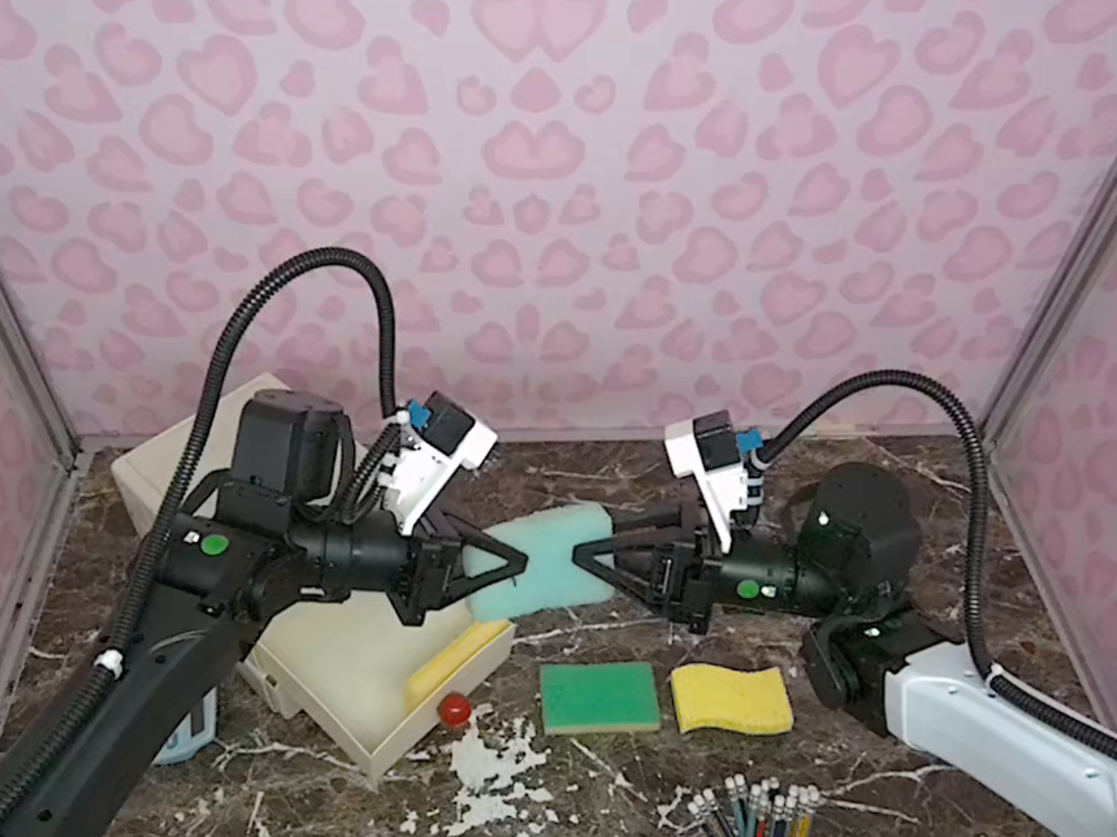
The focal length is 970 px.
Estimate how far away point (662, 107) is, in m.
0.950
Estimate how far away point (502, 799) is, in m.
0.932
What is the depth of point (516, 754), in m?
0.962
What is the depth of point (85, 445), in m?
1.276
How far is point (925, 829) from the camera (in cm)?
90.5
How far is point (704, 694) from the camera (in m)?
0.984
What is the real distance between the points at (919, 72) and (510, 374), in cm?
53.6
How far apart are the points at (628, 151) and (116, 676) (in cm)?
75.6
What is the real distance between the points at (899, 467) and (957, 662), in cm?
65.5
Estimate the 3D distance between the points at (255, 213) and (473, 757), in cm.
61.1
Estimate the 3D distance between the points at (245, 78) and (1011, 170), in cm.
77.6
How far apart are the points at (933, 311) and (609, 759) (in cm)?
65.4
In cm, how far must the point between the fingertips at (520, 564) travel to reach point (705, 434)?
16.3
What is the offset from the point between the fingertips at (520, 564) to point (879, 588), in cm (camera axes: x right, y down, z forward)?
23.5, 1.2, -7.1
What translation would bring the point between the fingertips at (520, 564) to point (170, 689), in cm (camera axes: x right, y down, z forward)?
-19.1, 5.5, -21.0
